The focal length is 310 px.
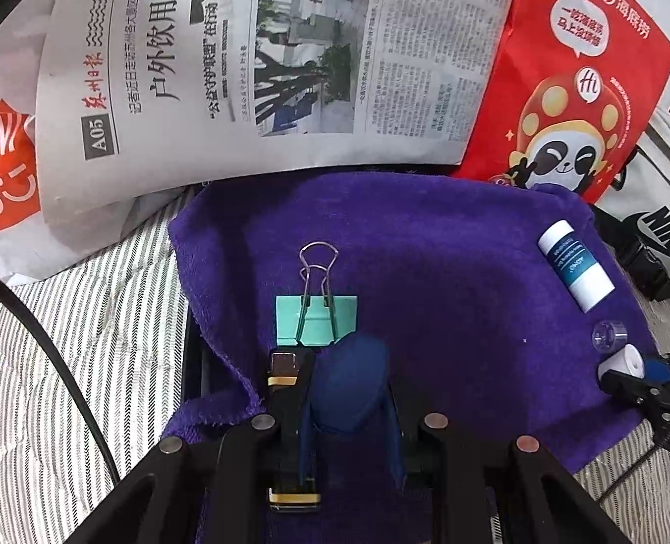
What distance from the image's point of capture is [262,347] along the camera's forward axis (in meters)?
0.152

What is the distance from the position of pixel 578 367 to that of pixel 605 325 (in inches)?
1.81

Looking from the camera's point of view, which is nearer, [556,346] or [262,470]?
[262,470]

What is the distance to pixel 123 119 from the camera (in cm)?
9.1

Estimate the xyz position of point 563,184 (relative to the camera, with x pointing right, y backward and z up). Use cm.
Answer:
(22.8, -23.4, 9.2)

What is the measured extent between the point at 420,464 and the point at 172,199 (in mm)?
247

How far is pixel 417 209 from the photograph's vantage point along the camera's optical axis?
0.215 m

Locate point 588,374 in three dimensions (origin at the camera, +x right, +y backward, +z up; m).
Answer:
(0.188, -0.158, -0.074)

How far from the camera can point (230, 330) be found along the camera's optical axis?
0.139 metres

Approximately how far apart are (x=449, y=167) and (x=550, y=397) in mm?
186

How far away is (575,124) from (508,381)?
22.6 cm

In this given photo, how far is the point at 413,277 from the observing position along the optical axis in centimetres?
19.3

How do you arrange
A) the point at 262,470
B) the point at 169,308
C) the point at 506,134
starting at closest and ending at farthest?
1. the point at 262,470
2. the point at 169,308
3. the point at 506,134

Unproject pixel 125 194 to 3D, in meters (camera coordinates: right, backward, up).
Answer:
(-0.086, -0.101, 0.032)

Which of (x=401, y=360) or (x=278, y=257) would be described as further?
(x=278, y=257)

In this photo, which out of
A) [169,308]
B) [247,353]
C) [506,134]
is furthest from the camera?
[506,134]

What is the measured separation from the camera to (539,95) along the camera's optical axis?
0.546ft

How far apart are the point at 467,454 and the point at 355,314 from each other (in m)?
0.102

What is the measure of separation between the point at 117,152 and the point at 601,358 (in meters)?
0.328

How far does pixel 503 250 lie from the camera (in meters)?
0.219

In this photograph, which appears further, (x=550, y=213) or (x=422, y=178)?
(x=550, y=213)

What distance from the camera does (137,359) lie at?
14.7 centimetres

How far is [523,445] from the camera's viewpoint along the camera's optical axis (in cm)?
5.9
